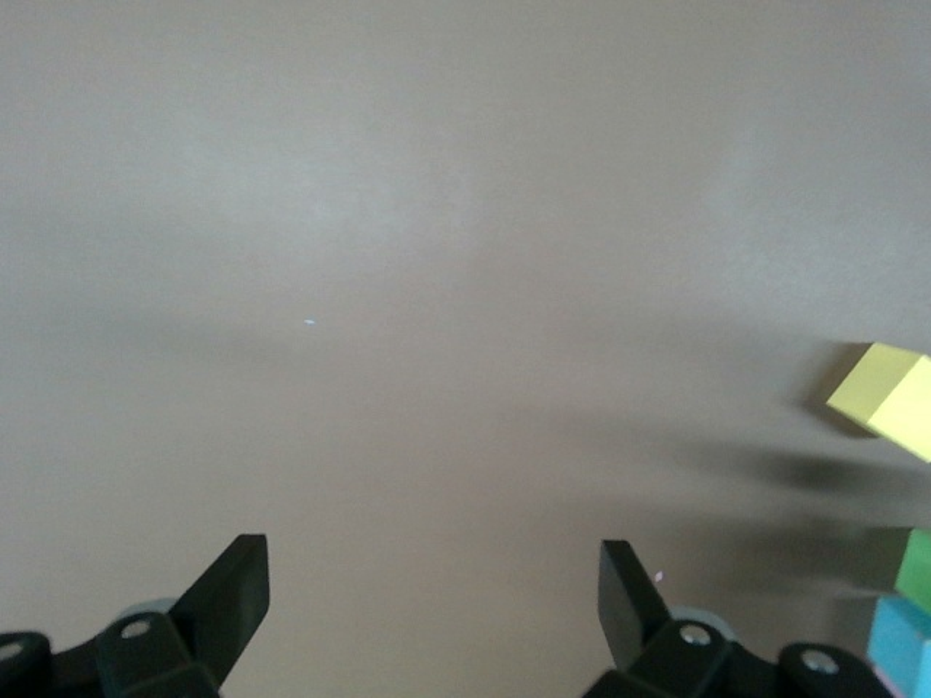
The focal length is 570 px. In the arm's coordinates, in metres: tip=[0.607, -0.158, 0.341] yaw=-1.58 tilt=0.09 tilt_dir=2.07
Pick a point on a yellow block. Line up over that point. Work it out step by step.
Yellow block: at (889, 400)
Spot straight below the gripper: (491, 372)
Gap right in the picture: about 0.305 m
Gap up in the picture: about -0.013 m
Picture right, in the arm's axes = (cos(yaw), sin(yaw)) = (cos(-1.58), sin(-1.58)) = (-0.009, -1.000)
Picture up, in the arm's axes = (-sin(yaw), cos(yaw)) = (1.000, -0.009)
Move = gap right * picture right + gap up * picture up = 0.305 * (-0.009, -1.000) + (-0.013) * (1.000, -0.009) = (-0.016, -0.305) m
Goal = tip + move = (0.607, -0.158) + (-0.016, -0.305) = (0.591, -0.463) m
Distance to move = sqrt((-0.016)^2 + (-0.305)^2) = 0.305 m
Already lined up (within 0.02 m)? 0.305 >= 0.02, so no
